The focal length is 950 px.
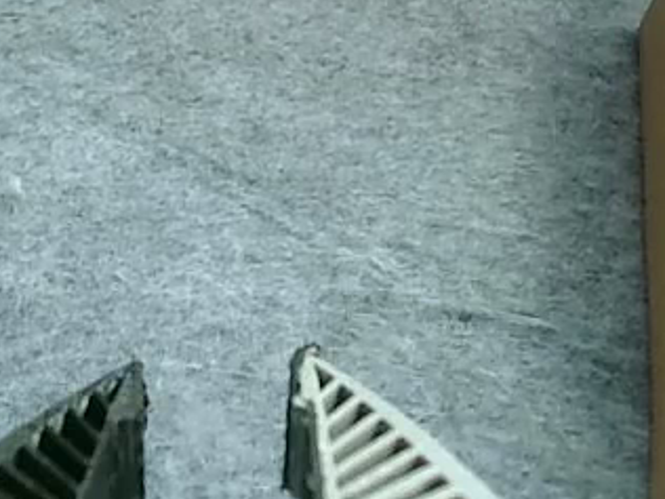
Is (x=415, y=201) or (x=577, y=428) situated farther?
(x=415, y=201)

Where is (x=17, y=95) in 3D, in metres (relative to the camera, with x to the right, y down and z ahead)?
(-0.084, -0.041, 0.245)

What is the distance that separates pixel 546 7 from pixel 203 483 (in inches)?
6.99

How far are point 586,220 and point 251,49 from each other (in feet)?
0.327

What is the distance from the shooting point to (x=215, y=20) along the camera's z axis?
0.272 metres

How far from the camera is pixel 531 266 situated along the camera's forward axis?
236 mm

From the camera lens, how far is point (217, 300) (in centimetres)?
21.8

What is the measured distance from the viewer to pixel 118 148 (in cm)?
24.0

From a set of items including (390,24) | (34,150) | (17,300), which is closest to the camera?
(17,300)

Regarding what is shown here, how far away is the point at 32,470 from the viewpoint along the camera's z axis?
108 millimetres

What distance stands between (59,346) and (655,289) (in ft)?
0.445

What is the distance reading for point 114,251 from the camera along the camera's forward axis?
0.222m

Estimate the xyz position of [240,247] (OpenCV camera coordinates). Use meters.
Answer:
(-0.022, -0.001, 0.228)

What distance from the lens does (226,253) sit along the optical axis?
0.226m

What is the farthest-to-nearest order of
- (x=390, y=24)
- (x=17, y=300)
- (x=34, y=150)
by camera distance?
1. (x=390, y=24)
2. (x=34, y=150)
3. (x=17, y=300)

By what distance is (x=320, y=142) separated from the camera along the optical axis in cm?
25.0

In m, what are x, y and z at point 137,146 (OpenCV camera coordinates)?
(-0.050, -0.027, 0.241)

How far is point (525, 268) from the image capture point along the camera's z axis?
0.235m

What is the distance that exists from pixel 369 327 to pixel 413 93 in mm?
76

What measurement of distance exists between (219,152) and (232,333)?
0.053 metres

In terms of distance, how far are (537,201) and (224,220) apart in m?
0.079

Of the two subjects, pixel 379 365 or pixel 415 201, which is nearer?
pixel 379 365

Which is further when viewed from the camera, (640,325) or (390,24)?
(390,24)
